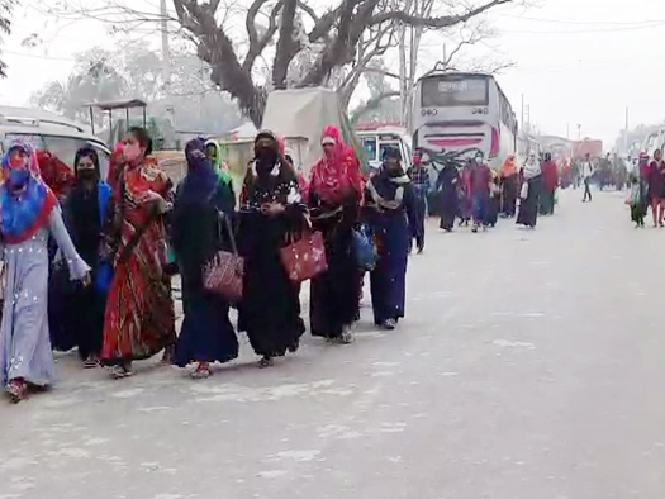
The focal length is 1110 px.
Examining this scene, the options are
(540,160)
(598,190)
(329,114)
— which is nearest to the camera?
(329,114)

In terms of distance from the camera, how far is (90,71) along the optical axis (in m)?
27.1

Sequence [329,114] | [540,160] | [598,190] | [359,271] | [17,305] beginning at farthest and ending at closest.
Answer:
[598,190] > [540,160] > [329,114] > [359,271] > [17,305]

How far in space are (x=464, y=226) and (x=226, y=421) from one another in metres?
18.1

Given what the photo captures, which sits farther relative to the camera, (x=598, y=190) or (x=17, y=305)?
(x=598, y=190)

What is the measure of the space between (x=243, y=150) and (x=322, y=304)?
10.6 metres

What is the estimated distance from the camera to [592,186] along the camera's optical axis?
2482 inches

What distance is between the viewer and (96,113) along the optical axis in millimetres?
44751

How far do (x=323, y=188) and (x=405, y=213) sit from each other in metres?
1.40

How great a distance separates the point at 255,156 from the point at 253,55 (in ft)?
56.1

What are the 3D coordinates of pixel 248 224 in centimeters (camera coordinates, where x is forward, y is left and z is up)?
(788, 59, 18)

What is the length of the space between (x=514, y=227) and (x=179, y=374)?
54.7 ft

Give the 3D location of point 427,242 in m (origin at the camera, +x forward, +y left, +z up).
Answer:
(19.24, -1.65, 0.12)

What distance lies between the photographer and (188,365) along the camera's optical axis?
25.3 feet

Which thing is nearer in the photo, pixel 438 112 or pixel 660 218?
pixel 660 218

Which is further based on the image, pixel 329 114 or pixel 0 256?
pixel 329 114

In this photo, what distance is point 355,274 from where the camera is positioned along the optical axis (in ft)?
29.1

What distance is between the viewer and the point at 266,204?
7844 millimetres

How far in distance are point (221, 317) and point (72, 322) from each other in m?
1.34

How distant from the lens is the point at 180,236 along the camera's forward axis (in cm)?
748

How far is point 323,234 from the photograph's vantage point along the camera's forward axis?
28.1 feet

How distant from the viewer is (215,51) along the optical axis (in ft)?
77.5

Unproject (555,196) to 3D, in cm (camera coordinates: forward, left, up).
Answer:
(3054, -618, 146)
